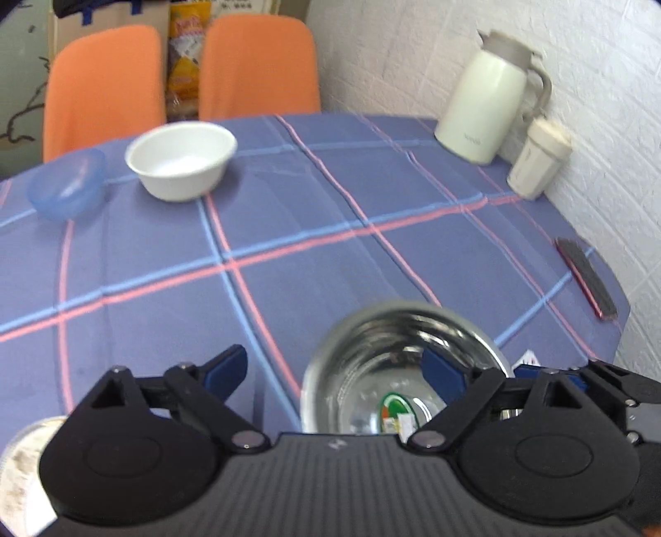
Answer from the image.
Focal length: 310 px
Query: camera to the surface at (x=504, y=65) distance pls
Measure in inches.
Result: 14.9 inches
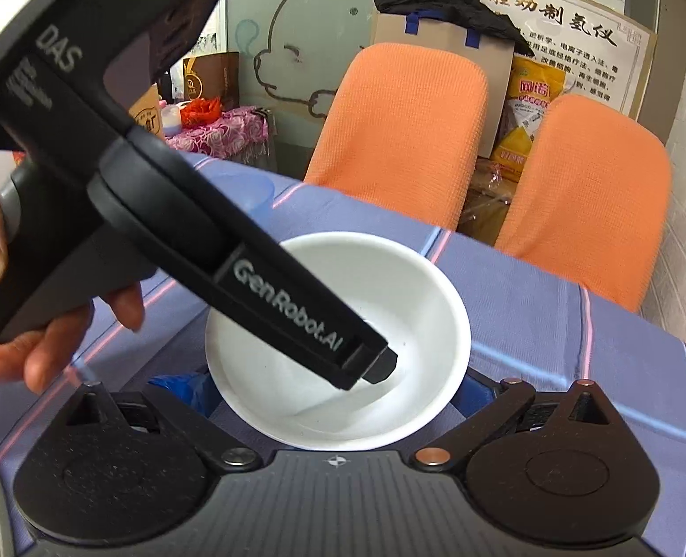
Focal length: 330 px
Query: camera to the surface at (x=474, y=242) distance pls
Measure in inches.
Result: 11.5 inches
